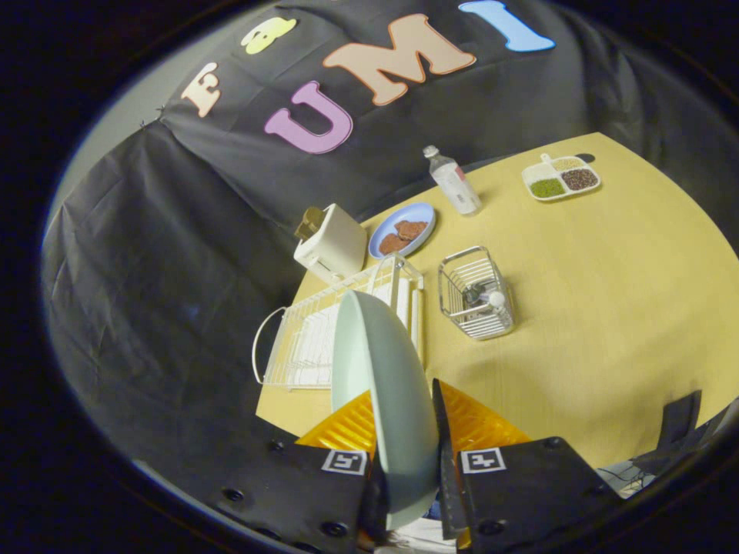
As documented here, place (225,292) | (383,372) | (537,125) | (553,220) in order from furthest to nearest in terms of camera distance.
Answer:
(225,292)
(537,125)
(553,220)
(383,372)

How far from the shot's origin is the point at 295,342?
0.68 meters

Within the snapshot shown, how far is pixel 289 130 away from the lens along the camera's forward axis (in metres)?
0.72

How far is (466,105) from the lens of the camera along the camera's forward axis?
51.2 cm

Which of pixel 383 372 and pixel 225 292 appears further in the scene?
pixel 225 292

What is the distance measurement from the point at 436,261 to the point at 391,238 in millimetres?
186

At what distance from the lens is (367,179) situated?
0.87m

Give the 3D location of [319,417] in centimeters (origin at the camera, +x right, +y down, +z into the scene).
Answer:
(-11.9, 32.9, 44.3)

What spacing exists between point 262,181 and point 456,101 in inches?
30.75

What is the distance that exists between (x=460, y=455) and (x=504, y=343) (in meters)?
0.28

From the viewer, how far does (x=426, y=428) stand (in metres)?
0.08

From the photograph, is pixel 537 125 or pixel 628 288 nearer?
pixel 628 288

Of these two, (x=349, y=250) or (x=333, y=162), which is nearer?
(x=349, y=250)

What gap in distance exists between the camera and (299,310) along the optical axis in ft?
2.43

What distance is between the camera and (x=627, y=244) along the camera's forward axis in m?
0.21

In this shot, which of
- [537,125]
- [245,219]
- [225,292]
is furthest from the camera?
[245,219]

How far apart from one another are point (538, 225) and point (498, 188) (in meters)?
0.19

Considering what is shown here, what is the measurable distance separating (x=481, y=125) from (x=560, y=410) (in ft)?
2.60

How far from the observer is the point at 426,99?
1.770ft

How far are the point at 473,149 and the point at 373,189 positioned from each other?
0.40 m

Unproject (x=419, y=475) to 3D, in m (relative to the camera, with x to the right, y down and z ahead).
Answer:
(0.013, 0.082, 0.062)

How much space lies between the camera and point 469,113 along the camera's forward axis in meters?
0.54

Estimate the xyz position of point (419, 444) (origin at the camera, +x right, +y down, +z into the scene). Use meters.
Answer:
(0.015, 0.069, 0.071)
